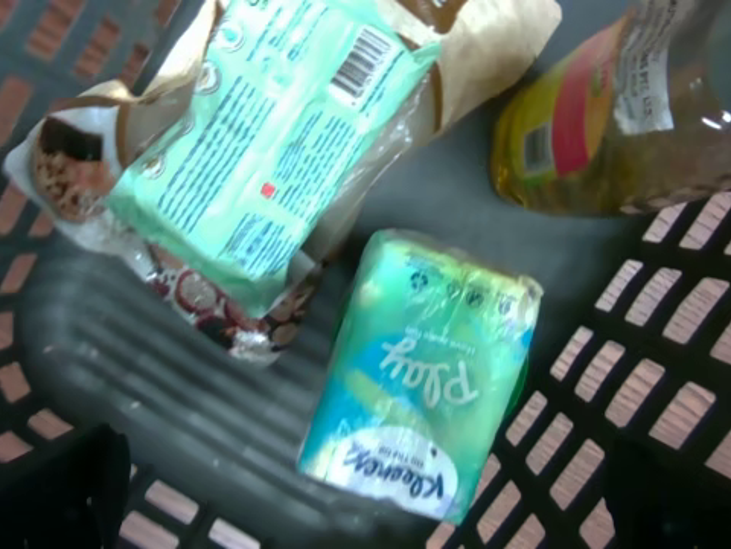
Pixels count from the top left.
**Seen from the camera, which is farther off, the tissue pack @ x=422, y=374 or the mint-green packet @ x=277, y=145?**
The mint-green packet.

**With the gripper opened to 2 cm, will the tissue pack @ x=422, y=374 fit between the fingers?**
No.

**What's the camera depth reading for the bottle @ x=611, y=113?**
12.8 cm.

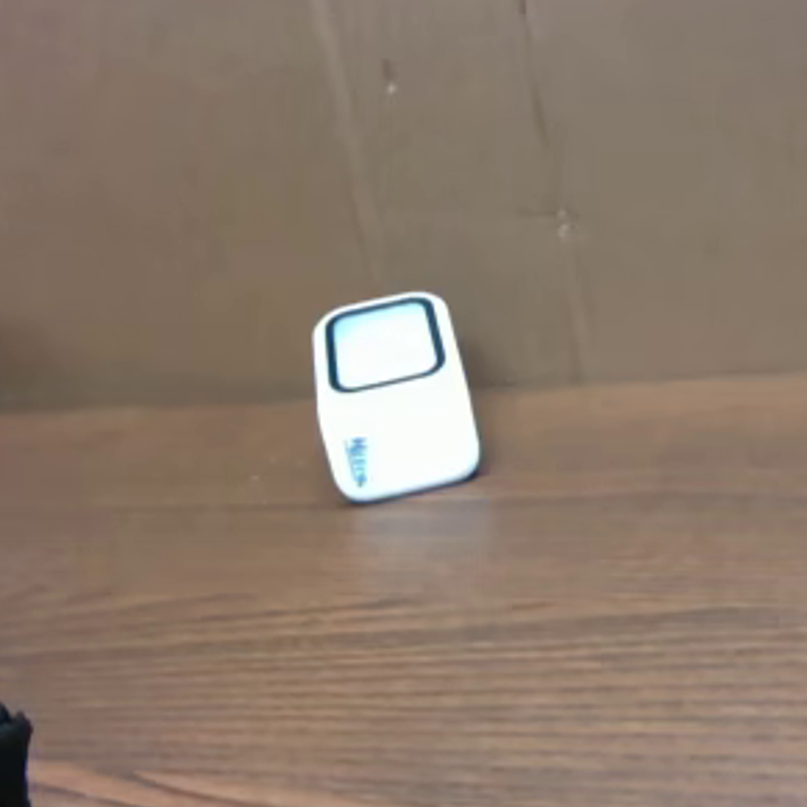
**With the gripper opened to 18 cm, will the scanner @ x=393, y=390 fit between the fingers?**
Yes.

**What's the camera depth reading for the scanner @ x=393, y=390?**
53.5 cm.

